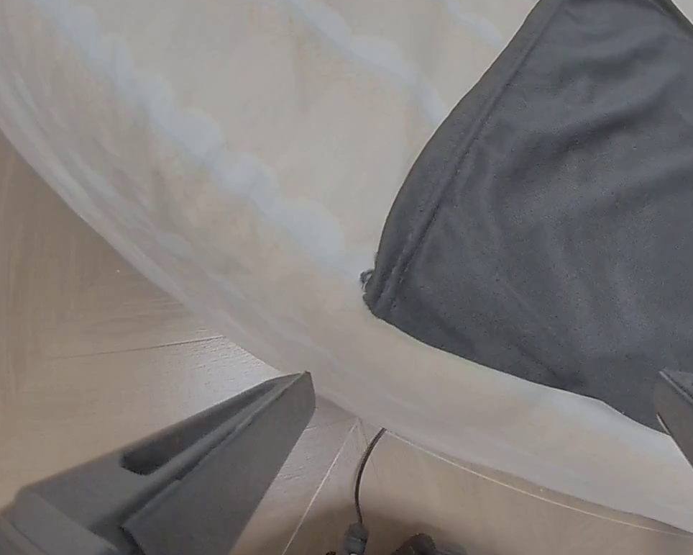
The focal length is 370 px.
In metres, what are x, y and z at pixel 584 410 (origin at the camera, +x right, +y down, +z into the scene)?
(0.098, 0.063, 0.140)

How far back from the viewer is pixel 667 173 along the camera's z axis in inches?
6.36

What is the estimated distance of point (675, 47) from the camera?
0.698 ft

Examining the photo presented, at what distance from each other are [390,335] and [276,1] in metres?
0.152

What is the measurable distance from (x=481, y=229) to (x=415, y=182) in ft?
0.103

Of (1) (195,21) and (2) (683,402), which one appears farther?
(1) (195,21)

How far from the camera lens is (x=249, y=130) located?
5.37 inches

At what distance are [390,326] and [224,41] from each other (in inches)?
5.20

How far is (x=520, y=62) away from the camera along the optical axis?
161 mm

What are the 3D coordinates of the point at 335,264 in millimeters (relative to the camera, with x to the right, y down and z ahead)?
(-4, -5, 138)

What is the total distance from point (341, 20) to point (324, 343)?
5.74 inches

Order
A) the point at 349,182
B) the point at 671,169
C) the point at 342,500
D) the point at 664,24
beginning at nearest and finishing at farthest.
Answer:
the point at 349,182
the point at 671,169
the point at 664,24
the point at 342,500

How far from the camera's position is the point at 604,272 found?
0.137 meters

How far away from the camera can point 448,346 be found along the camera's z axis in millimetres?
132

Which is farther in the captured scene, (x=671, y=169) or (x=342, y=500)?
(x=342, y=500)

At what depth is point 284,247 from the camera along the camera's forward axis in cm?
14.2

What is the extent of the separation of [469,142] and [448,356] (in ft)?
0.291

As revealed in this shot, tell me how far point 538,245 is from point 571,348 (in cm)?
4.4

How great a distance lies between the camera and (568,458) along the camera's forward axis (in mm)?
170

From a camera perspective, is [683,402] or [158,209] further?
[158,209]

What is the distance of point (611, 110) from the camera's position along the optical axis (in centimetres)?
16.1

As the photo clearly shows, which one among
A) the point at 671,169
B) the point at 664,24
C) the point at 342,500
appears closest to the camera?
the point at 671,169

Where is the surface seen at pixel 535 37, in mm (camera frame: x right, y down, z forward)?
(103, -140, 169)
